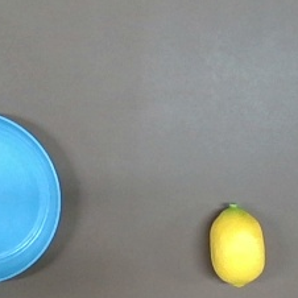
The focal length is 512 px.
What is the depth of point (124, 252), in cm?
60.4
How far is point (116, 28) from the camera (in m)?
0.573
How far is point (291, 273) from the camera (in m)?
0.607
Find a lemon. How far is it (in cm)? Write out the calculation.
Pixel: (238, 245)
Edge pixels: (237, 204), (237, 286)
Size in the image = 286 - 204 = 82 px
True size ≈ 8.9 cm
Depth = focal length × true size / size in the image = 512 × 8.9 / 82 = 55.6 cm
